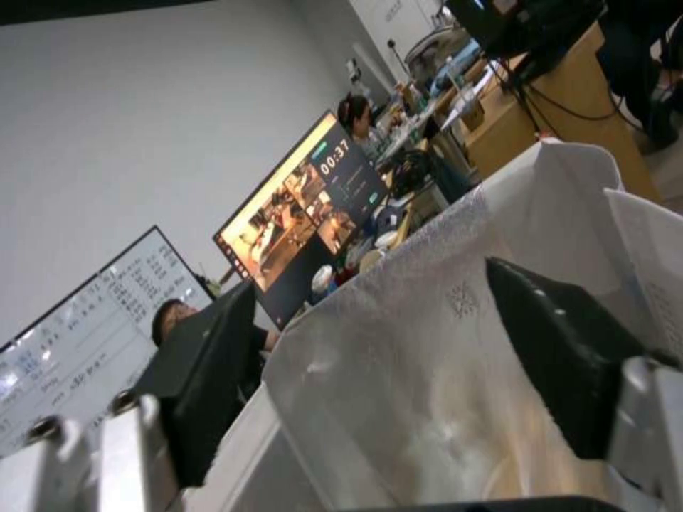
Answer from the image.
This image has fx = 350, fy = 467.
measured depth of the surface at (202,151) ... 134 in.
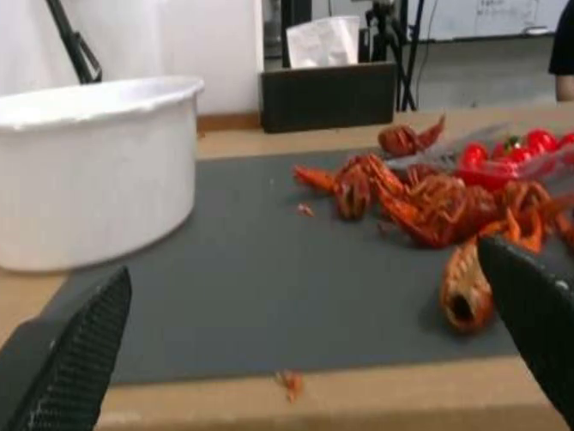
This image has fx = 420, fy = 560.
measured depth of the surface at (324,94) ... 28 in.
